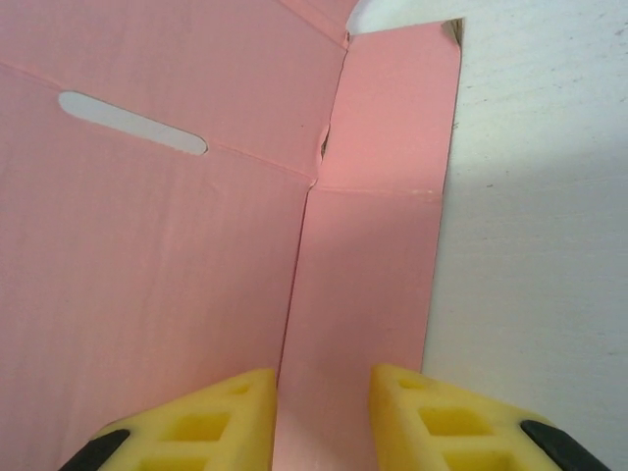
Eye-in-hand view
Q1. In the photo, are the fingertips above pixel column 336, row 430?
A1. yes

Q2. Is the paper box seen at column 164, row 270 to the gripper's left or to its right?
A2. left

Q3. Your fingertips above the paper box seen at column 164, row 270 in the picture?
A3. no

